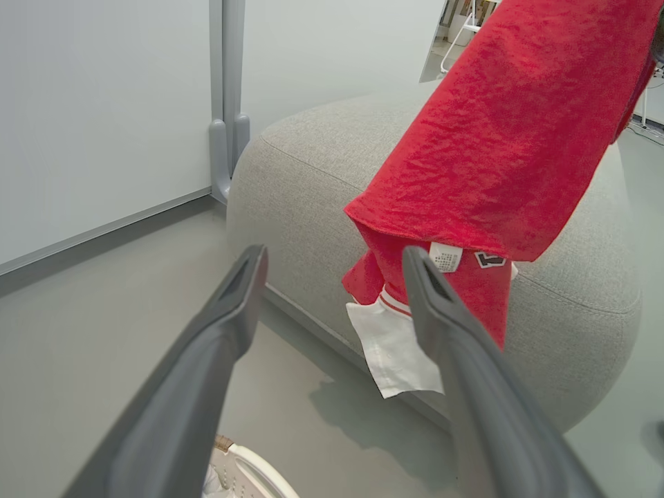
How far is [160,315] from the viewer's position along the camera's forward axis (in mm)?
587

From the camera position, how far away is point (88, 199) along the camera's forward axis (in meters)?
0.570

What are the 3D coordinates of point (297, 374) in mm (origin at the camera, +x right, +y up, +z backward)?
(-57, -206, -559)

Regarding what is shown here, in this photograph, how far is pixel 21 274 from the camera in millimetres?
585

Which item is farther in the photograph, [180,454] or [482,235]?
[482,235]

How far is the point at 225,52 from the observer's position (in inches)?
25.28

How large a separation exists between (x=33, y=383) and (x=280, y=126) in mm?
516

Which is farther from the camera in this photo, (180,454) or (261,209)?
(261,209)

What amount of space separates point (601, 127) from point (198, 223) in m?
0.758

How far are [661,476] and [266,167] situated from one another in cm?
80.8

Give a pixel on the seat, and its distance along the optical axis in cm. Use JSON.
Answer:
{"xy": [297, 173], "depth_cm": 43.7}

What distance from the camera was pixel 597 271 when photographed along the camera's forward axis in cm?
34.9

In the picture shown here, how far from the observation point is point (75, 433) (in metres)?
0.429

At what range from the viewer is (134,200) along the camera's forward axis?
0.645 meters

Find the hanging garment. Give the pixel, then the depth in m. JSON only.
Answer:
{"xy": [504, 137], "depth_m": 0.231}

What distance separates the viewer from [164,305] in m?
0.604

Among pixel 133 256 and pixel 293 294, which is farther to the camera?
pixel 133 256

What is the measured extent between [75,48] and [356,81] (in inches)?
31.13

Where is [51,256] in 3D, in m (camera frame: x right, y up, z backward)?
(-0.547, -0.016, -0.629)
